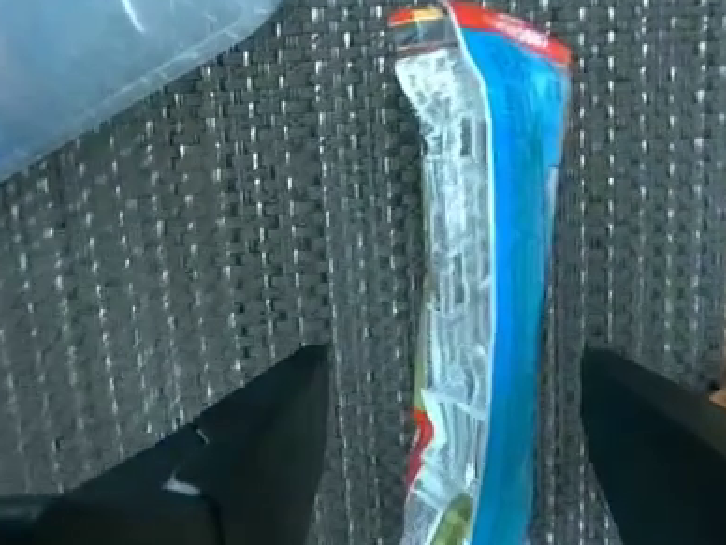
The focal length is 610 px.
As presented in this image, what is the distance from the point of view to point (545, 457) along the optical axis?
0.467 ft

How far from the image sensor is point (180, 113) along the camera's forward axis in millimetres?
125

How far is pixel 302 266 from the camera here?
13.2 cm

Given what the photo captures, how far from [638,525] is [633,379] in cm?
2.0

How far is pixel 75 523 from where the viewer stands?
0.124ft

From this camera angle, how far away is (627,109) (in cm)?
12.1

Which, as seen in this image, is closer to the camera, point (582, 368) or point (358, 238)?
point (582, 368)

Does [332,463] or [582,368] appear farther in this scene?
[332,463]

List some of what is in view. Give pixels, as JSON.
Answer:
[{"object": "bright blue granola bar", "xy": [487, 279]}]

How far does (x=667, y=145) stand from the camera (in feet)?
0.40

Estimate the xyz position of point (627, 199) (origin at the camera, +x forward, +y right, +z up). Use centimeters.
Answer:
(12.4, 5.6, 1.5)

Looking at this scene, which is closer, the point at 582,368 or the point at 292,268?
the point at 582,368

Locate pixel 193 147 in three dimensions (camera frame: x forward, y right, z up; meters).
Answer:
(0.126, -0.035, 0.026)

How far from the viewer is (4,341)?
13.4 centimetres

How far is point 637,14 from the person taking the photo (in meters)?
0.12

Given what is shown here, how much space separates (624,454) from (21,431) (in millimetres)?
124

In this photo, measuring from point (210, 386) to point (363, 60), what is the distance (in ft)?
0.25

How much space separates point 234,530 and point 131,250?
0.08 m
